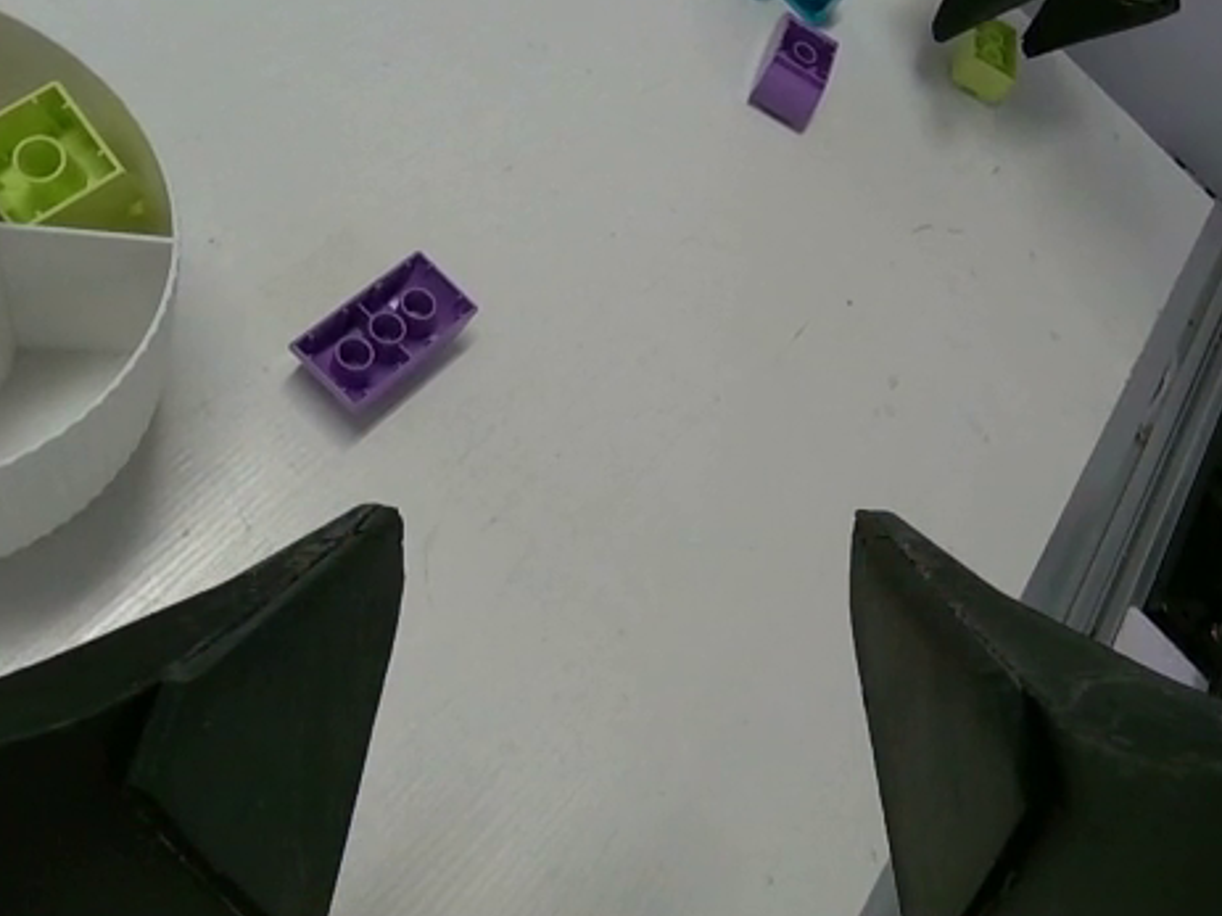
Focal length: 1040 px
Would the left-right distance between the small purple brick at <370, 347> and the lime green brick at <985, 51> start shrinking if the small purple brick at <370, 347> rolled toward the left of the picture? no
If this photo were rotated a quarter turn clockwise, would the lime green brick at <985, 51> end up above or below the small purple brick at <370, 347>? below
If a radar at the camera scanned the scene, which of the small purple brick at <370, 347> or the lime green brick at <985, 51> would give the longer echo delay? the lime green brick
